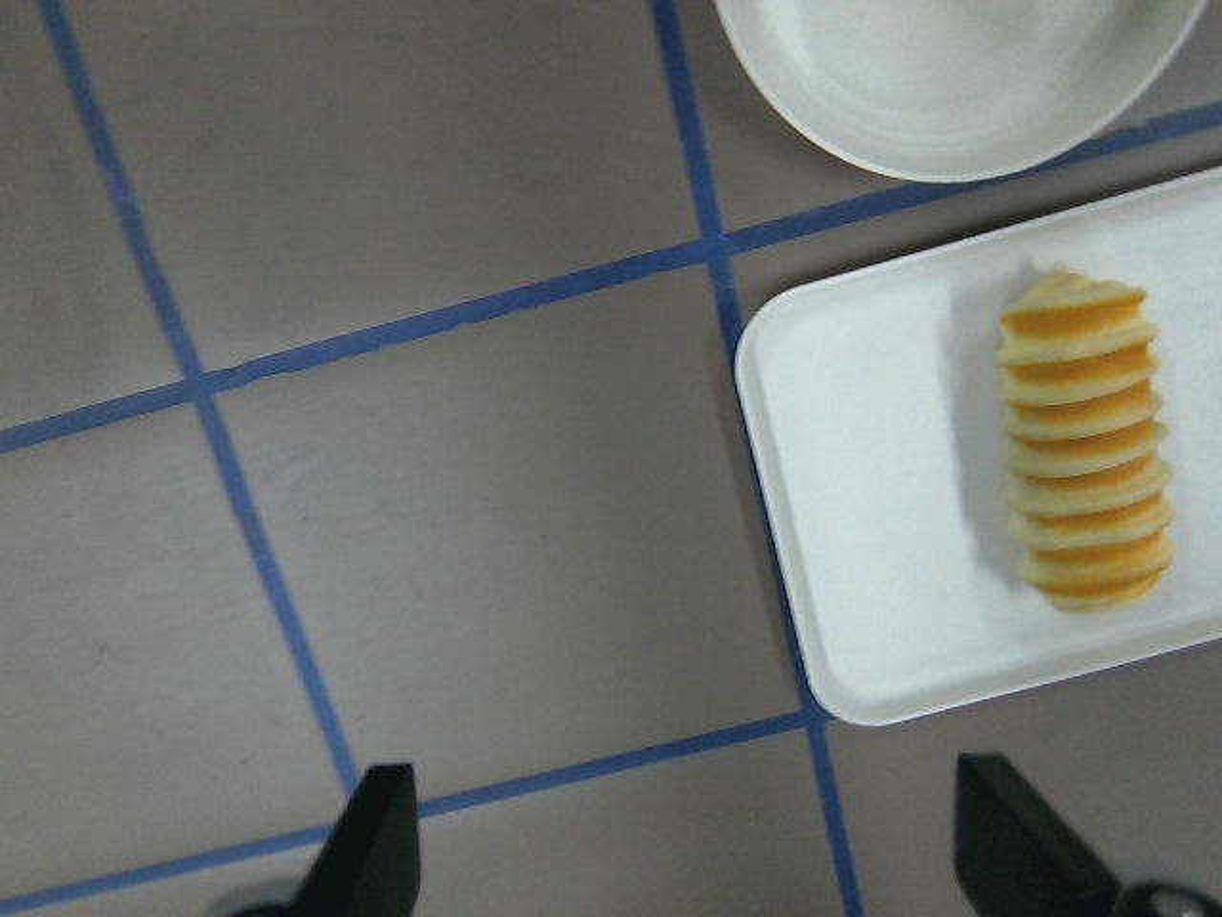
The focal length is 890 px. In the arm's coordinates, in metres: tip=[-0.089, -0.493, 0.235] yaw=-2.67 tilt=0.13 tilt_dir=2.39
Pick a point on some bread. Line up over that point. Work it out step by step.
Bread: at (1081, 440)
Spot straight below the gripper: (616, 458)
Error right in the picture ≈ 0.187 m
Error up in the picture ≈ 0.013 m
Picture right, in the arm's axes = (cos(yaw), sin(yaw)) = (cos(-2.67), sin(-2.67)) = (-0.891, -0.454)
Picture up, in the arm's axes = (-sin(yaw), cos(yaw)) = (0.454, -0.891)
Move = error right × picture right + error up × picture up = 0.187 × (-0.891, -0.454) + 0.013 × (0.454, -0.891) = (-0.161, -0.096) m
Goal = tip + move = (-0.089, -0.493) + (-0.161, -0.096) = (-0.250, -0.589) m
Distance to move = √((-0.161)² + (-0.096)²) = 0.187 m
Lined up before moving (within 0.02 m)? 0.187 ≥ 0.02, so no
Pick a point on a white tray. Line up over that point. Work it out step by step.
White tray: at (881, 497)
Spot straight below the gripper: (616, 458)
Error right in the picture ≈ 0.122 m
Error up in the picture ≈ -0.022 m
Picture right, in the arm's axes = (cos(yaw), sin(yaw)) = (cos(-2.67), sin(-2.67)) = (-0.891, -0.454)
Picture up, in the arm's axes = (-sin(yaw), cos(yaw)) = (0.454, -0.891)
Move = error right × picture right + error up × picture up = 0.122 × (-0.891, -0.454) + (-0.022) × (0.454, -0.891) = (-0.119, -0.036) m
Goal = tip + move = (-0.089, -0.493) + (-0.119, -0.036) = (-0.208, -0.529) m
Distance to move = √((-0.119)² + (-0.036)²) = 0.124 m
Lined up before moving (within 0.02 m)? 0.124 ≥ 0.02, so no
